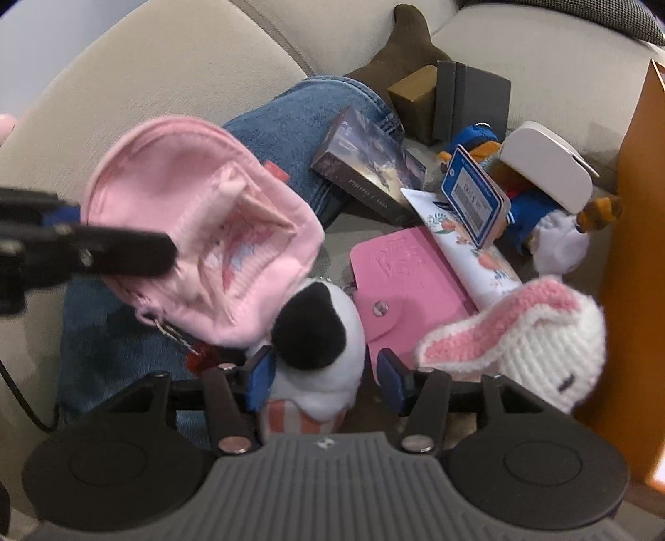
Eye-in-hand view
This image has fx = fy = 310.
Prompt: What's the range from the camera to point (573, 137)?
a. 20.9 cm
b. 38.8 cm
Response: a

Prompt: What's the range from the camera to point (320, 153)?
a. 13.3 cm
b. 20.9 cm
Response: b

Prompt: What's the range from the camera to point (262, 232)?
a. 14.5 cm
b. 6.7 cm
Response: a

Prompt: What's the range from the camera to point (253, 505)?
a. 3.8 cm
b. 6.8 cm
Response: a

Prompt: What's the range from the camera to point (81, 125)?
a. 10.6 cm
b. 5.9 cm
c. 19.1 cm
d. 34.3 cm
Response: c

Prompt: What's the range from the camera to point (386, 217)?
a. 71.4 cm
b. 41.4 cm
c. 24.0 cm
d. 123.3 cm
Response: c

